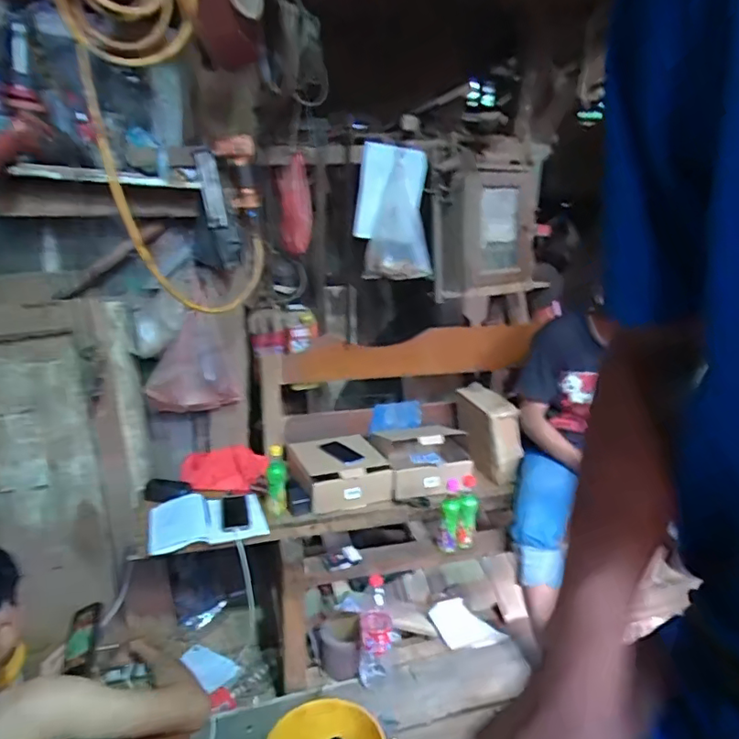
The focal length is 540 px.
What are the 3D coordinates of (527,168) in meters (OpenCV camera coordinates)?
(0.553, -0.700, 1.891)

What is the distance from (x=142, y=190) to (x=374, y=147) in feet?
2.249

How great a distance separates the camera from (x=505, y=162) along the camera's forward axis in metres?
1.842

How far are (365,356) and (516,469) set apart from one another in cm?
61.3

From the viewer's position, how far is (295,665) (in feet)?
5.143

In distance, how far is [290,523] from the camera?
150.3cm

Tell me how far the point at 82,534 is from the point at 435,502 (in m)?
1.029

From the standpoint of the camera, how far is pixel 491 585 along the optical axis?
6.050ft

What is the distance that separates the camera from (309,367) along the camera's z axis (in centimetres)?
180.9

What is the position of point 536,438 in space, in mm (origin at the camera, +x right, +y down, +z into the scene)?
(527, 217, 1711)

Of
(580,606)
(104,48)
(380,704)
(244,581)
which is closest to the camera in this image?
(580,606)

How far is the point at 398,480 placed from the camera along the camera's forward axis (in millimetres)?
1611

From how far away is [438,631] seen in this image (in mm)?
1601

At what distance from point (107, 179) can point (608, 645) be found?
151.0 cm

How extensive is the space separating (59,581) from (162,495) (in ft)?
1.270

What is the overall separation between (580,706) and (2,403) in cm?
167.6

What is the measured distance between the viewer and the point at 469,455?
1.747 metres

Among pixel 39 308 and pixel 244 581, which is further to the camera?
pixel 244 581

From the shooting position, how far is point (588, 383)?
5.496 feet

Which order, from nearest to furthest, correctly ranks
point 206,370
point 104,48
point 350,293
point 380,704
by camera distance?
point 104,48 → point 380,704 → point 206,370 → point 350,293

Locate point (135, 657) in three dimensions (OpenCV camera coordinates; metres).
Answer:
(-0.504, 0.621, 1.172)

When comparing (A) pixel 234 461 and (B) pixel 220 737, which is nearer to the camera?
(B) pixel 220 737

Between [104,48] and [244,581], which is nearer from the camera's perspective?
[104,48]
